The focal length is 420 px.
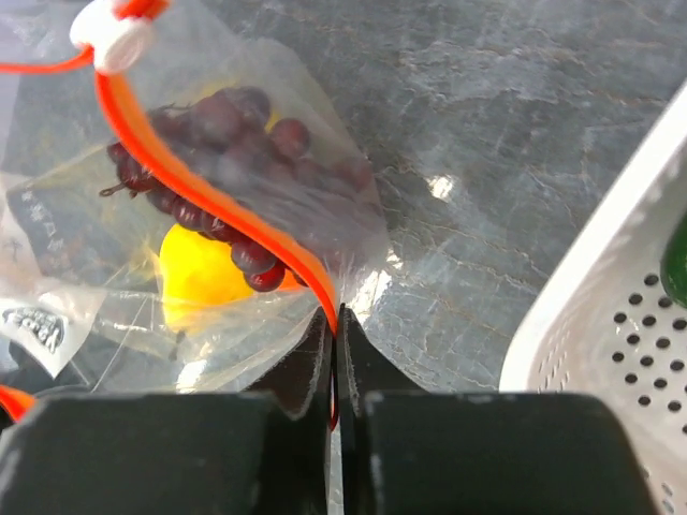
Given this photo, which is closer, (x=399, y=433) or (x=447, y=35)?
(x=399, y=433)

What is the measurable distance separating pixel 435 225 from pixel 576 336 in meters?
0.099

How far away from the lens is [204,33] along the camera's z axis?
338 millimetres

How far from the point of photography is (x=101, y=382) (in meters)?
0.425

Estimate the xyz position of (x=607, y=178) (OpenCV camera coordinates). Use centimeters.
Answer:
(13.7, -4.1, 21.5)

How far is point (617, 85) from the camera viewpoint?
0.209 metres

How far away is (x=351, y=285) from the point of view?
291 millimetres

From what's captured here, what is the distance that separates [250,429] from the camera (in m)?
0.033

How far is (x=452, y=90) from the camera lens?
249 mm

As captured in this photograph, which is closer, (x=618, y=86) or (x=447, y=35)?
(x=618, y=86)

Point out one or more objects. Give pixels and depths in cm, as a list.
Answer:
- basket (601, 311): 21.5 cm

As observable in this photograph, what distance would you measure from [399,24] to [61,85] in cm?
39.0

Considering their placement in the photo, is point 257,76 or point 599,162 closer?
point 599,162

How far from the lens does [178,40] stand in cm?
34.8

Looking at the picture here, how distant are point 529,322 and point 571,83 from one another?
0.140 m

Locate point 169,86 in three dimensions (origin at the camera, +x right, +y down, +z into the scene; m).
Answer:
(-0.147, -0.147, 0.355)

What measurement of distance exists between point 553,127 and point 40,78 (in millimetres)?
531

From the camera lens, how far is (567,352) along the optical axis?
0.218m
